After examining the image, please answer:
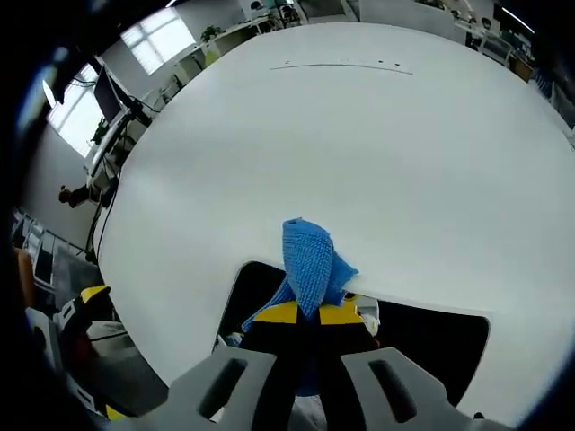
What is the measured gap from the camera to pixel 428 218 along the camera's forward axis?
136 mm

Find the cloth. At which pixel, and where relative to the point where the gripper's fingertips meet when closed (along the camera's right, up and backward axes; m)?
[310,256], offset (-0.005, 0.036, 0.031)

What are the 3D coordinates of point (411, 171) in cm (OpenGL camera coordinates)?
(11.1, 4.6, -15.5)

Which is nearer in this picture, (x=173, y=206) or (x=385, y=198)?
(x=385, y=198)

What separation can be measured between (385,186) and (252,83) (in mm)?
337

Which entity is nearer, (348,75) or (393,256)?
(393,256)

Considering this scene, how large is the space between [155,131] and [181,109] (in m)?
0.113

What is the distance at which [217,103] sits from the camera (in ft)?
1.021

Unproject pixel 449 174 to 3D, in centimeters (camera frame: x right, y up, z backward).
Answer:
(15.4, 4.4, -14.3)

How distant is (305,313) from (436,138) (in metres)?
0.222

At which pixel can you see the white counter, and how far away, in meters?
[359, 144], 0.181 meters

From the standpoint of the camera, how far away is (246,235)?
17.5 cm

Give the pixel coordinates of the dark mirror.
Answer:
[440,346]

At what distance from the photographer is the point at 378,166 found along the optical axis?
16.6cm

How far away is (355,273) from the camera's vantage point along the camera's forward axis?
0.125 meters

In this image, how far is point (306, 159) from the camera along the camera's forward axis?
0.624 feet

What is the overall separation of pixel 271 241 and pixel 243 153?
124mm

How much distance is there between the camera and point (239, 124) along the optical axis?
0.823 feet

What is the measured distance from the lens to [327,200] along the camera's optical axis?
0.547 feet
